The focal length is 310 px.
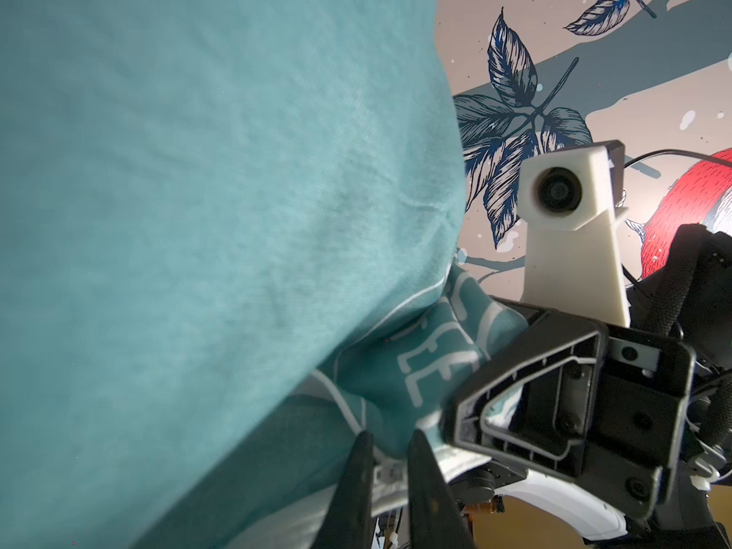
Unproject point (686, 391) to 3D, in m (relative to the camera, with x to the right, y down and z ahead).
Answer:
(0.125, 0.043, 0.111)

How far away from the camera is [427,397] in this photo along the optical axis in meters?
0.096

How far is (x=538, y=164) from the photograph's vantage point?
12.8 cm

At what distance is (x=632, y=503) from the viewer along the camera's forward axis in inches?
4.38

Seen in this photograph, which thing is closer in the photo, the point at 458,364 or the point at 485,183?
the point at 458,364

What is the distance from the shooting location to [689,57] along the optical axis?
1.269 ft

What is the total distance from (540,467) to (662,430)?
0.051 m

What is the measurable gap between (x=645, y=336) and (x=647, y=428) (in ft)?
0.113

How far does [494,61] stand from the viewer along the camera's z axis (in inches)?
18.04

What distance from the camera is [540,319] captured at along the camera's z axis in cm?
12.6

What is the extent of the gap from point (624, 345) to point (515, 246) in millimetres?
444

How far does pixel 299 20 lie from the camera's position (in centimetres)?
4.4

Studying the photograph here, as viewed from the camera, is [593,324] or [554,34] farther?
[554,34]

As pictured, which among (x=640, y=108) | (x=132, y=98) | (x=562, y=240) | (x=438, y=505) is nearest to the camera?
(x=132, y=98)

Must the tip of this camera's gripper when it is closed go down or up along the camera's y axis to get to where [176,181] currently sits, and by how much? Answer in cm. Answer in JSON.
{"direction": "up", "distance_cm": 6.0}

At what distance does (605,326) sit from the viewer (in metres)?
0.122

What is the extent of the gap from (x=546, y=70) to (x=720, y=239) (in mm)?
409

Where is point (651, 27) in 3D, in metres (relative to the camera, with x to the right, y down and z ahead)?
(0.397, -0.321, 0.390)

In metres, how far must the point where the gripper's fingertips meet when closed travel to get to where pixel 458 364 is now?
0.032

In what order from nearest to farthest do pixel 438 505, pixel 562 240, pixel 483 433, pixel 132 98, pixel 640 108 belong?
pixel 132 98
pixel 438 505
pixel 483 433
pixel 562 240
pixel 640 108

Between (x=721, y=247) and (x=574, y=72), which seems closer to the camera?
(x=721, y=247)

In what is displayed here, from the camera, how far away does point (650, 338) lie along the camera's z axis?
12.0 centimetres

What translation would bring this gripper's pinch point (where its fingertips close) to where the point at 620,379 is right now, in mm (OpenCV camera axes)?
(98, -8, 24)

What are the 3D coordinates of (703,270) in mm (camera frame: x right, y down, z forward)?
(182, -2, 151)

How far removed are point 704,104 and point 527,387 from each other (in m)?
0.566

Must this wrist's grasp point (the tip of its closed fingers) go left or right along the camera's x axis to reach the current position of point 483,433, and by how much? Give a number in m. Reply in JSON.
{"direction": "right", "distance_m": 0.032}

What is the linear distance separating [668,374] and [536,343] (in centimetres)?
5.7
